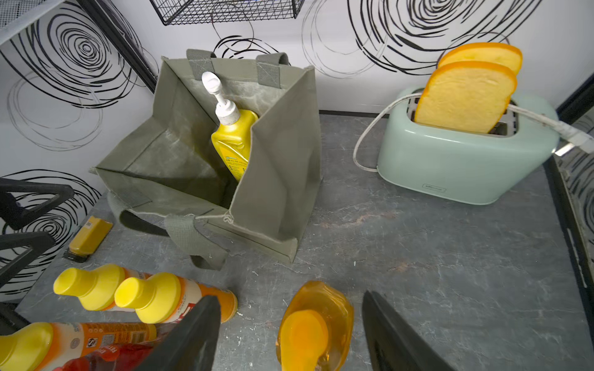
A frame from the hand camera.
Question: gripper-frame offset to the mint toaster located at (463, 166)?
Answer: 28.4 centimetres right; 4.1 centimetres down; 26.1 centimetres forward

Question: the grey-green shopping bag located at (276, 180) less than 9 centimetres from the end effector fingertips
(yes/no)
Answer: no

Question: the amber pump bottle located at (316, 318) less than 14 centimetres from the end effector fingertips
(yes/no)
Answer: yes

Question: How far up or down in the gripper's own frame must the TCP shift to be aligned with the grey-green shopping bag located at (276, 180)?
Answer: 4.4 centimetres down

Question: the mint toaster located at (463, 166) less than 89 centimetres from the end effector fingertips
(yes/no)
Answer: yes

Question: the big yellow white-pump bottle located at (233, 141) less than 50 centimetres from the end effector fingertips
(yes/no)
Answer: yes

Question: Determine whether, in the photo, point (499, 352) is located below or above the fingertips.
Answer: below

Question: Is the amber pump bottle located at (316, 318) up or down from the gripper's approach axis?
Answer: down

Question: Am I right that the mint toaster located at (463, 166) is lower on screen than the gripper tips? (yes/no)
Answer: no

